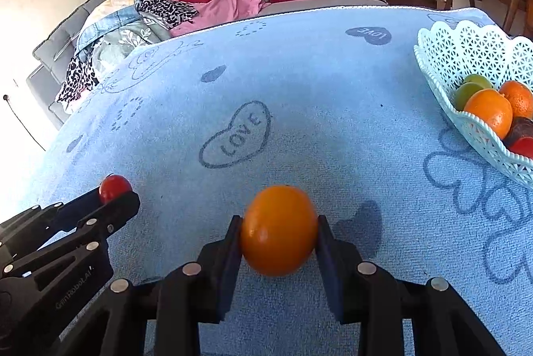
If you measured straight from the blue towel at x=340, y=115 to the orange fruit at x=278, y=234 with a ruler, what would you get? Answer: A string stretched from the blue towel at x=340, y=115 to the orange fruit at x=278, y=234 would measure 13.1 centimeters.
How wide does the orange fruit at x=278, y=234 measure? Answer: To fit around the orange fruit at x=278, y=234, the fingers should spread 3.4 centimeters.
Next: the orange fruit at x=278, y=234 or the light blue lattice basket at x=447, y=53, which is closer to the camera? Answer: Looking at the orange fruit at x=278, y=234 and the light blue lattice basket at x=447, y=53, what sits nearer the lens is the orange fruit.
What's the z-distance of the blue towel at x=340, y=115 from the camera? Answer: The distance from the camera to the blue towel at x=340, y=115 is 19.8 centimeters.
